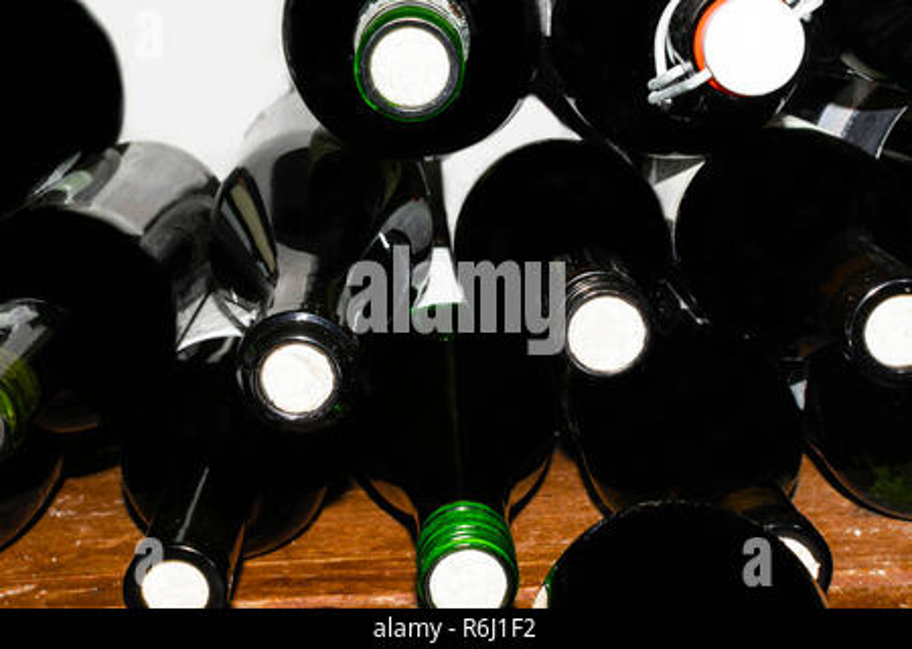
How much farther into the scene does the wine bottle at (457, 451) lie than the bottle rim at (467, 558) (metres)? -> 0.100
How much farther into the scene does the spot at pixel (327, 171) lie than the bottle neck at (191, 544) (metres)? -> 0.092
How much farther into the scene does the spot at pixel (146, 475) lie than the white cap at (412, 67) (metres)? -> 0.101
